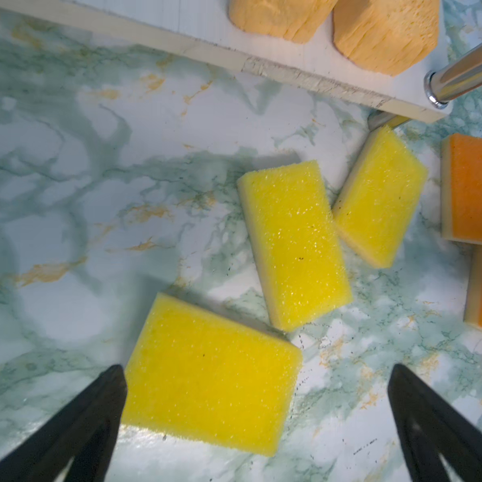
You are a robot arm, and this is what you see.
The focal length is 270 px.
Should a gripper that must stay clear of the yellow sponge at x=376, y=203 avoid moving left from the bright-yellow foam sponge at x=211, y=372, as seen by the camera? No.
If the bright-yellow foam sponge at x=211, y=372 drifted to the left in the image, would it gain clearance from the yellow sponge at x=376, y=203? Yes.
